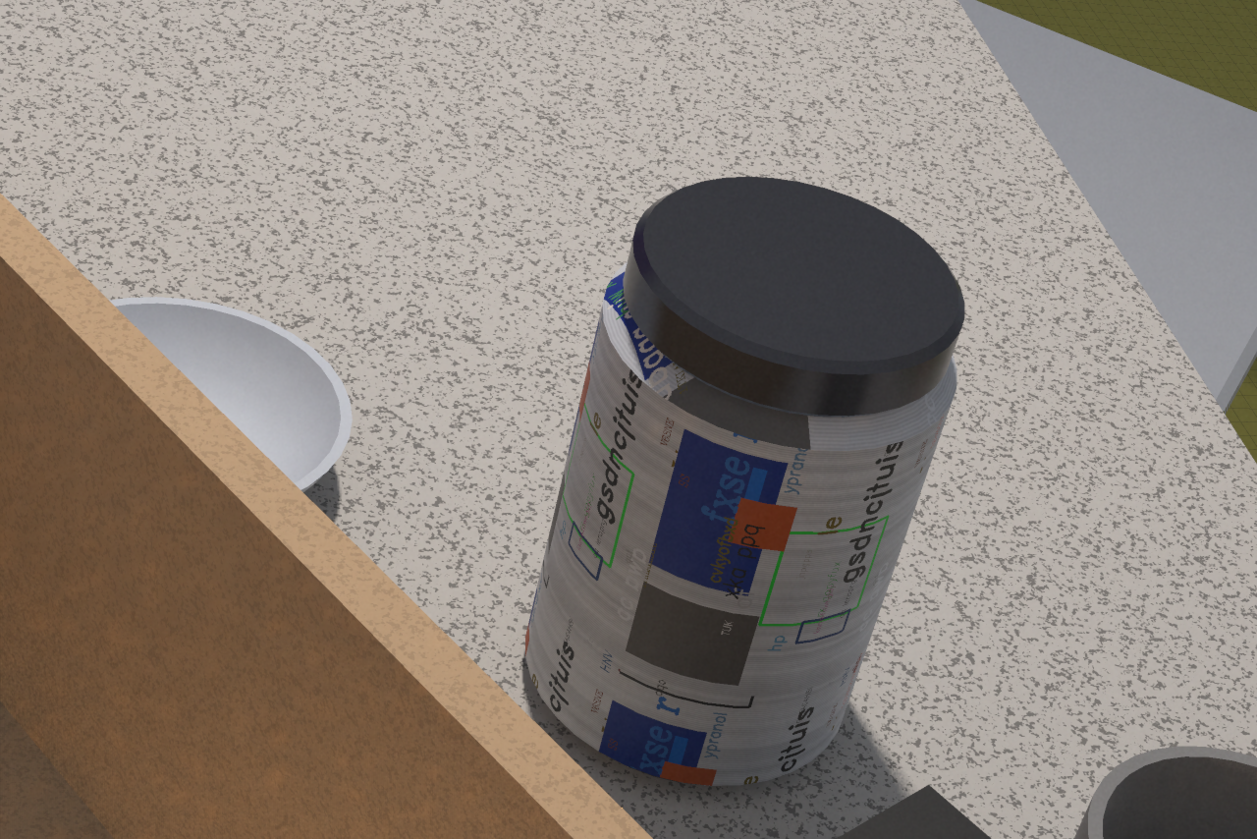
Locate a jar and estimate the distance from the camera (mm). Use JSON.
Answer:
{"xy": [741, 477], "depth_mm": 522}

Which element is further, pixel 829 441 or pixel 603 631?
pixel 603 631

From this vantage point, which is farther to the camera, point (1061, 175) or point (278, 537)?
point (1061, 175)

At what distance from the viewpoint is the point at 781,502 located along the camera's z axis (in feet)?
1.722

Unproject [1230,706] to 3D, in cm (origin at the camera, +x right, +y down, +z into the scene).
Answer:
(16.1, 7.7, 64.8)

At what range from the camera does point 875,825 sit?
52.7cm

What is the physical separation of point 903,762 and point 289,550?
8.71 inches

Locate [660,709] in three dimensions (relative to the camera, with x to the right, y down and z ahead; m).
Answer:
(0.007, 0.068, 0.564)

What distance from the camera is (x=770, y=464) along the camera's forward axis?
519 mm

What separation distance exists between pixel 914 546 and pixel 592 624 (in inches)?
5.67

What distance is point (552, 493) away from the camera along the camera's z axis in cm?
66.3

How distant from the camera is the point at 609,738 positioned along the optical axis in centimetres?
57.5

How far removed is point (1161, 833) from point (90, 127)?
1.382 feet

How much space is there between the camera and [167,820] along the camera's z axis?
0.506 meters

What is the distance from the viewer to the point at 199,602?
0.469m

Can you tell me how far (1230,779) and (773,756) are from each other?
0.389 ft

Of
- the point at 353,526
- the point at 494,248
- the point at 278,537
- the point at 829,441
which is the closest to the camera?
the point at 278,537

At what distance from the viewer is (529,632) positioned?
598 millimetres
